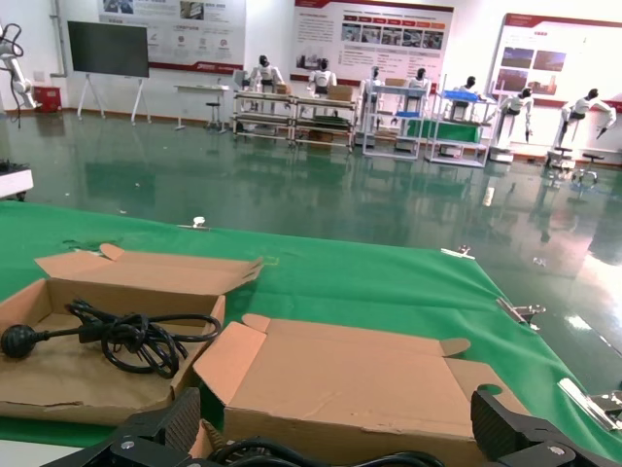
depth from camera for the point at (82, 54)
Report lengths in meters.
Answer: 6.147 m
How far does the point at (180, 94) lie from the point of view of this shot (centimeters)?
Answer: 650.0 cm
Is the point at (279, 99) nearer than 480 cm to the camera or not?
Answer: no
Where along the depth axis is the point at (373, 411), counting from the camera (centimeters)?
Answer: 35.3 cm
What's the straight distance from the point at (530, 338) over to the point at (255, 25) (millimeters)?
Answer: 6931 mm
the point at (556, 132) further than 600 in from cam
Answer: no
